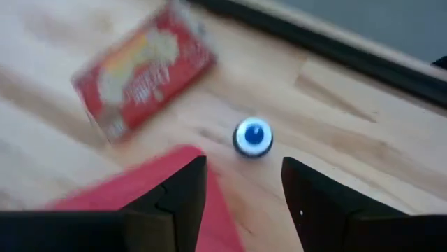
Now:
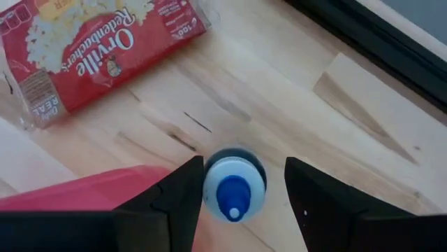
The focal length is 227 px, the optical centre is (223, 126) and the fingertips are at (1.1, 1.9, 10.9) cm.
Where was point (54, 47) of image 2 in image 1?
[116, 89]
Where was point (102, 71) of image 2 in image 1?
[150, 99]
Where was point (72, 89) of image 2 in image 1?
[132, 114]
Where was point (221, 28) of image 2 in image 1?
[224, 58]
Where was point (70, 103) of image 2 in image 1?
[131, 123]
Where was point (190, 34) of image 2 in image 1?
[205, 65]
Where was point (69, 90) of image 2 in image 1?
[130, 115]
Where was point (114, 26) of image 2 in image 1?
[155, 69]
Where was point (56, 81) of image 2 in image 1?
[120, 111]
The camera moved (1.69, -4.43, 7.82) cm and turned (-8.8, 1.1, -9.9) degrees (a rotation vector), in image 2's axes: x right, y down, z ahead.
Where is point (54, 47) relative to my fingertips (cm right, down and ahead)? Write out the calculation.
In image 1: (116, 89)
Lens distortion: small
With the camera's turn undone = (116, 89) rotated by (8.8, -1.1, 9.9) degrees = (117, 32)
Parallax in x = 117 - 54 = 63 px
Pixels from centre = 117 - 223 = -106 px
Depth = (focal length * move right - pixels from centre * move ahead) / parallax = (227 * 1.69 - (-106) * 7.82) / 63 = (383.63 - (-828.92)) / 63 = 1212.55 / 63 = 19.2 cm
Right of the camera: about -14.5 cm
Down from the camera: about -6.8 cm
From the fingertips = (right, down, depth) - fingertips = (-14.5, -6.8, 19.2) - (1.1, 1.9, 10.9) = (-15.6, -8.7, 8.3) cm
Is that point where the fingertips would close? no
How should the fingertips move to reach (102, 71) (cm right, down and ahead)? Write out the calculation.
In image 1: (150, 99)
Lens distortion: small
With the camera's turn undone = (150, 99) rotated by (8.8, -1.1, 9.9) degrees = (152, 49)
Parallax in x = 152 - 102 = 50 px
Pixels from centre = 152 - 223 = -71 px
Depth = (focal length * move right - pixels from centre * move ahead) / parallax = (227 * 1.69 - (-71) * 7.82) / 50 = (383.63 - (-555.22)) / 50 = 938.85 / 50 = 18.8 cm
Right of the camera = (x - centre x) * depth / focal length = (102 - 223) * 18.8 / 227 = -10.0 cm
Down from the camera = (y - centre y) * depth / focal length = (71 - 126) * 18.8 / 227 = -4.6 cm
From the fingertips = (right, down, depth) - fingertips = (-10.0, -4.6, 18.8) - (1.1, 1.9, 10.9) = (-11.1, -6.5, 7.9) cm
Is that point where the fingertips would close? no
